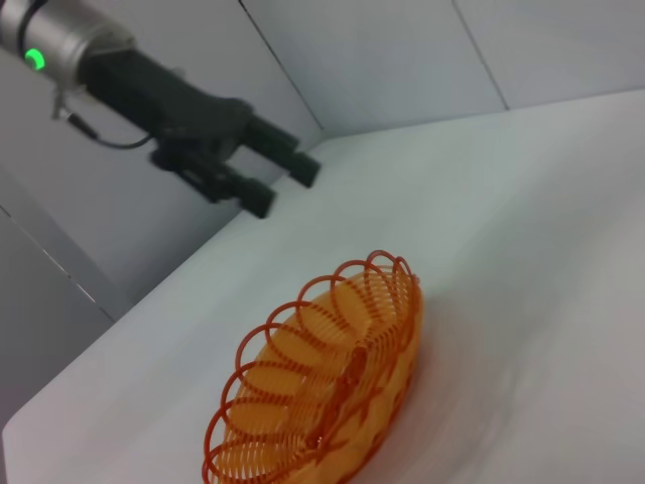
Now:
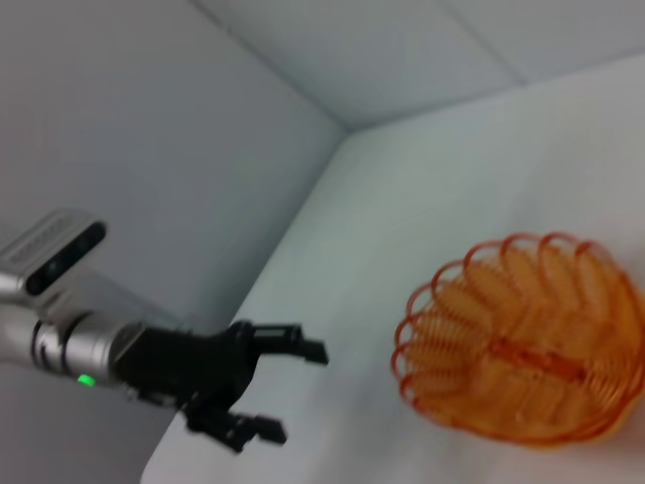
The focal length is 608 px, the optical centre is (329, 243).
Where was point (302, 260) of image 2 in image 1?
[252, 232]
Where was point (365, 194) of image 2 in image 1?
[331, 183]
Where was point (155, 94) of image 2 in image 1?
[154, 37]
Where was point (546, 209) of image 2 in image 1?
[504, 201]
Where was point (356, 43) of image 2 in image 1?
[362, 34]
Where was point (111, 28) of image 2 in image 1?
out of view
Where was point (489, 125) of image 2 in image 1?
[466, 136]
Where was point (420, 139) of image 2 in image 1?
[397, 144]
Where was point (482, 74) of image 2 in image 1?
[472, 87]
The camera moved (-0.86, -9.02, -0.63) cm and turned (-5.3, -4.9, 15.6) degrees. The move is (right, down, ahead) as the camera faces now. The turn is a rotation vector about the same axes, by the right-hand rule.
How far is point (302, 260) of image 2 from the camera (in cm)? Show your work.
Match in image 1: (252, 232)
Lens distortion: small
Without the rotation = (252, 232) rotated by (5.3, 4.9, -15.6) degrees = (296, 191)
Disparity in y = 191 - 260 = -69 px
Pixels from centre = 191 - 243 = -52 px
Depth = (focal length × move down - pixels from centre × move ahead) / disparity = (608 × (-9.02) - (-52) × (-0.63)) / (-69) = (-5484.16 - 32.76) / (-69) = -5516.92 / (-69) = 80.0 cm
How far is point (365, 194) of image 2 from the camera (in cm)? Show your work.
Match in image 1: (331, 183)
Lens distortion: small
Without the rotation = (331, 183) rotated by (5.3, 4.9, -15.6) degrees = (359, 121)
Disparity in y = 121 - 194 = -73 px
Pixels from centre = 121 - 243 = -122 px
Depth = (focal length × move down - pixels from centre × move ahead) / disparity = (608 × (-9.02) - (-122) × (-0.63)) / (-73) = (-5484.16 - 76.86) / (-73) = -5561.02 / (-73) = 76.2 cm
